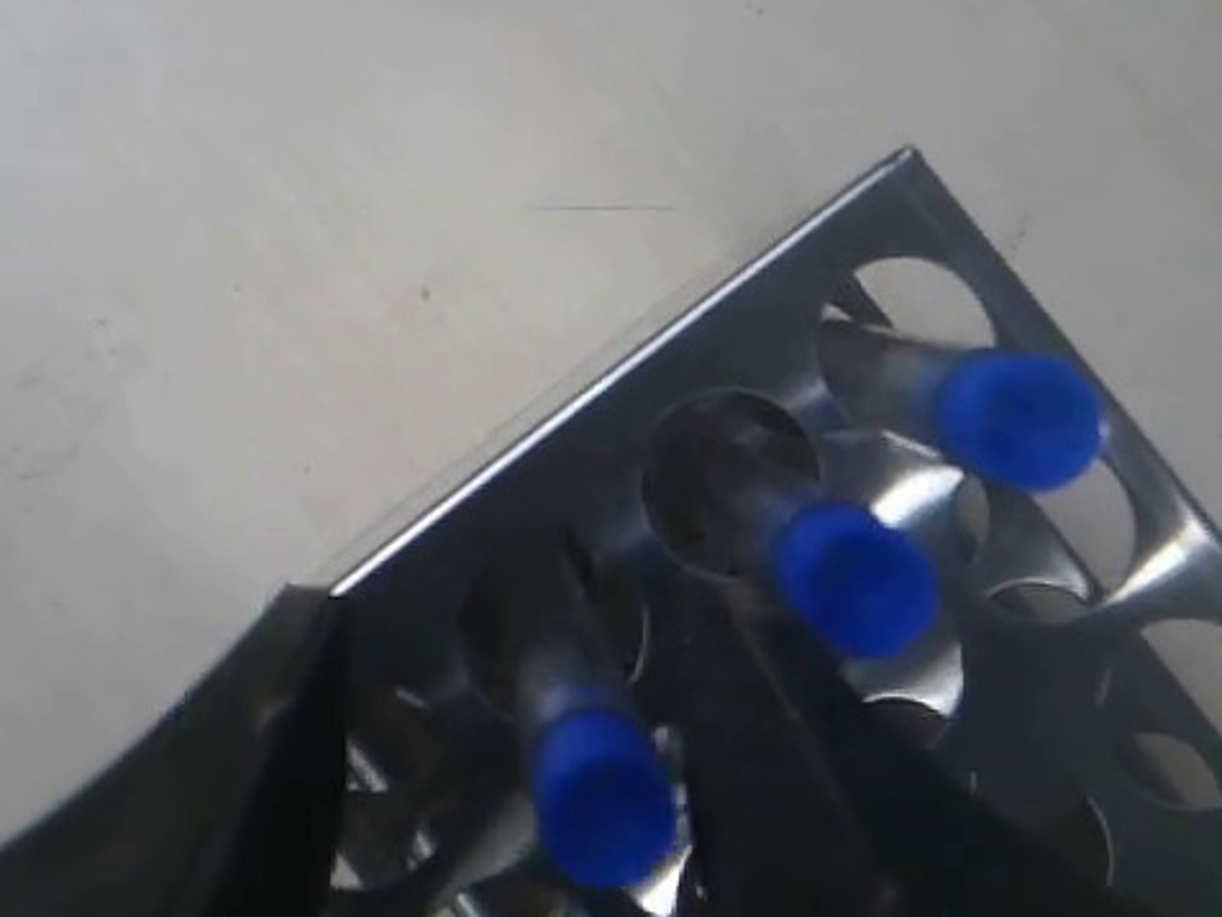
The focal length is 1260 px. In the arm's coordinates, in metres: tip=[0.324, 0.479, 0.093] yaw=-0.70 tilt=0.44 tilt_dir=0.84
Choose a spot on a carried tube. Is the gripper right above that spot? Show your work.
Carried tube: pixel (600, 790)
Going straight down, the gripper lands at: (523, 677)
Error right in the picture: about 0.005 m
Error up in the picture: about -0.005 m
Picture right, in the arm's axes = (cos(yaw), sin(yaw)) = (cos(-0.70), sin(-0.70)) = (0.765, -0.644)
Picture up, in the arm's axes = (-sin(yaw), cos(yaw)) = (0.644, 0.765)
Move = error right * picture right + error up * picture up = 0.005 * (0.765, -0.644) + (-0.005) * (0.644, 0.765) = (0.001, -0.007) m
Target = tip + move = (0.324, 0.479) + (0.001, -0.007) = (0.325, 0.472) m
Distance to move = sqrt(0.001^2 + (-0.007)^2) = 0.007 m
Lined up (within 0.02 m)? 0.007 < 0.02, so yes
